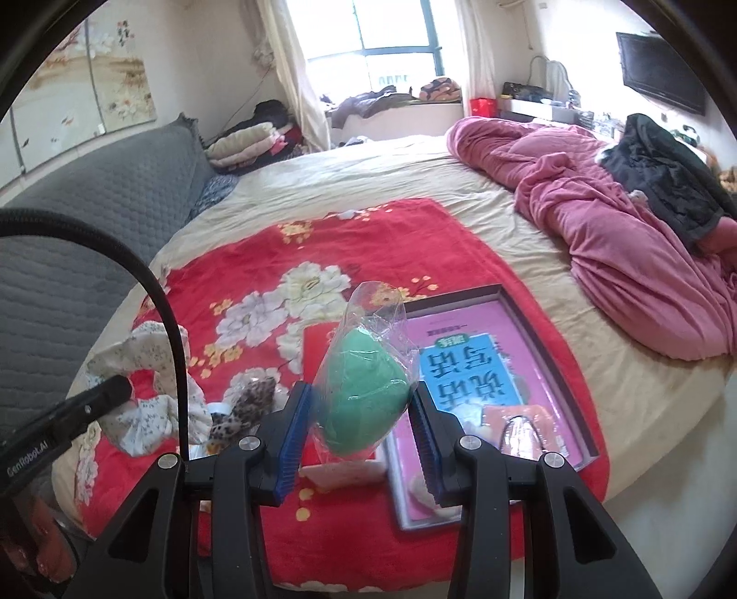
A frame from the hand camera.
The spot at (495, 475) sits 0.061 m from the camera.
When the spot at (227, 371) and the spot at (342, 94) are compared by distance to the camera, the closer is the spot at (227, 371).
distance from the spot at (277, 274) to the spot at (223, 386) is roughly 0.289 m
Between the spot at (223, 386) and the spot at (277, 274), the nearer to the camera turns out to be the spot at (223, 386).
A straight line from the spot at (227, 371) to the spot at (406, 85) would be 3.370 m long.
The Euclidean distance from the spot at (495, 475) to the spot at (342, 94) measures 3.572 m.
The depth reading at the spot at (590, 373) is 0.301 m.
